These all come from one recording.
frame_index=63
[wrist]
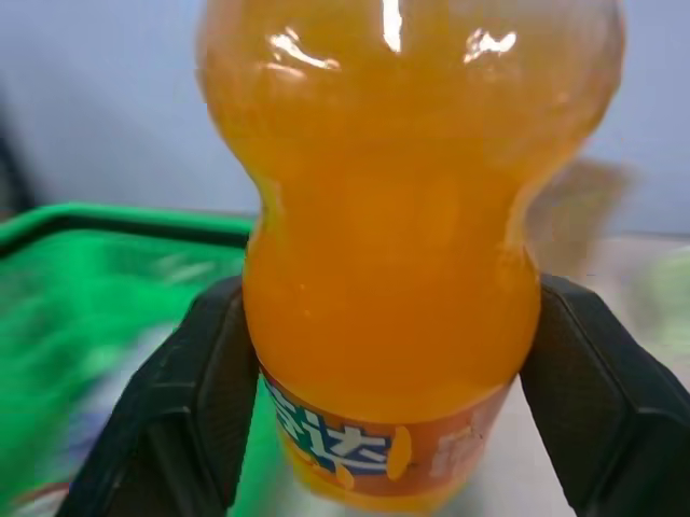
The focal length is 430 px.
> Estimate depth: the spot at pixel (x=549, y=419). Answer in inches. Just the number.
2.9
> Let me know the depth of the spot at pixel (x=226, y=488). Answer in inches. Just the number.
2.6
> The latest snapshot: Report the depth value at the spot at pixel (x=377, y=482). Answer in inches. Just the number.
3.2
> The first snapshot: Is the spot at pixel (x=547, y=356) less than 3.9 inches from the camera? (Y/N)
Y
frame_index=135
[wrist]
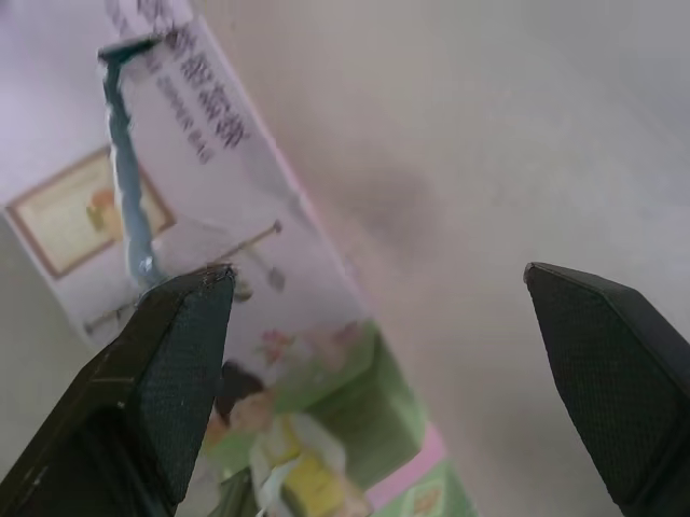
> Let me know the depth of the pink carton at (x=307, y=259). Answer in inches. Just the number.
4.2
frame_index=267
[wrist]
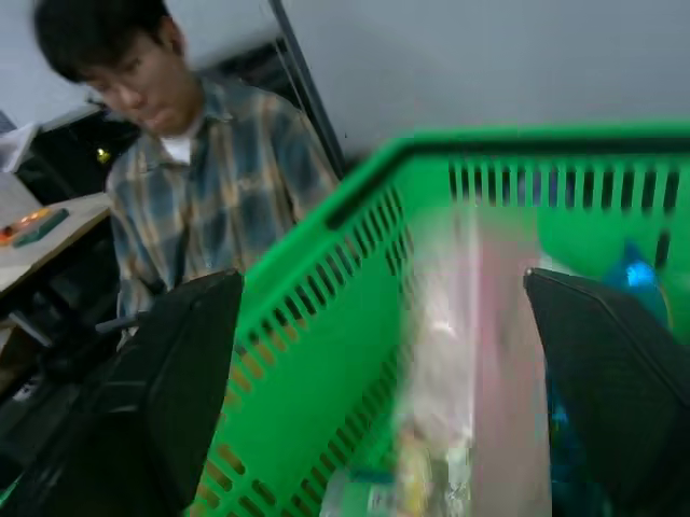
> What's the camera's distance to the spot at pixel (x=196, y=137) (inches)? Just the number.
30.7
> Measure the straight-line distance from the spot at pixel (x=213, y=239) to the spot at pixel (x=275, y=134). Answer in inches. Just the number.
9.4
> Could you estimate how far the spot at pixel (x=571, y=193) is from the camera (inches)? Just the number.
12.9
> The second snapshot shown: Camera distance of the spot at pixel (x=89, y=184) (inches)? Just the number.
4.0
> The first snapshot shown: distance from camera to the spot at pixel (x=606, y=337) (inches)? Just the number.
2.6
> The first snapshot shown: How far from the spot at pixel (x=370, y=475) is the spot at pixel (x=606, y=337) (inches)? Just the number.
1.9
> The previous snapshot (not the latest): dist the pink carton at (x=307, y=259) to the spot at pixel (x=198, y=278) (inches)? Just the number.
1.1
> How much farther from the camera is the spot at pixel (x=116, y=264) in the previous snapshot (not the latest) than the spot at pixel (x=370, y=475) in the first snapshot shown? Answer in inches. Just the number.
0.9
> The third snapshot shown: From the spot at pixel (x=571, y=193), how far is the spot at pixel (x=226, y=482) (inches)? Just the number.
13.1
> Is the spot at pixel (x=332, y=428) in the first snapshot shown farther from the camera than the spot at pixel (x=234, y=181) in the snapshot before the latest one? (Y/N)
N
